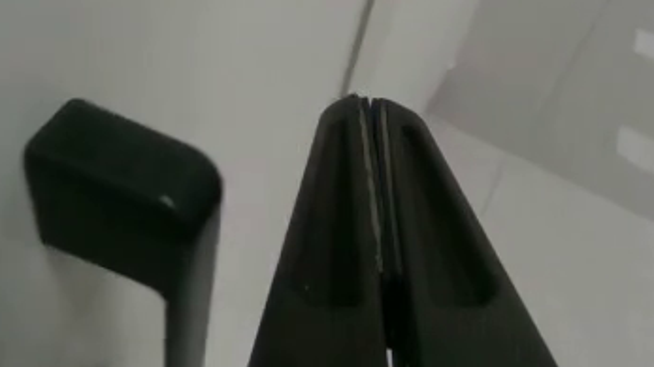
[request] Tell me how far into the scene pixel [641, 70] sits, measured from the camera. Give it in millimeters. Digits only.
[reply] 948
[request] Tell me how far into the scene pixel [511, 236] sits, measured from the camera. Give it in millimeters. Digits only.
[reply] 1039
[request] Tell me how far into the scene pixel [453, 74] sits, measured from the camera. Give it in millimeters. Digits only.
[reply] 1094
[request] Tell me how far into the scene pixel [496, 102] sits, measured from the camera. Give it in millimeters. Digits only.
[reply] 1098
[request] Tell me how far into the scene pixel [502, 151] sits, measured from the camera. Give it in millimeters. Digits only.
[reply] 1160
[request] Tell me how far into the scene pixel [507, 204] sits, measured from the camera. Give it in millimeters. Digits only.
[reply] 1087
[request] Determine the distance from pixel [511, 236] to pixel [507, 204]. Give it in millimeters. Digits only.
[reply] 72
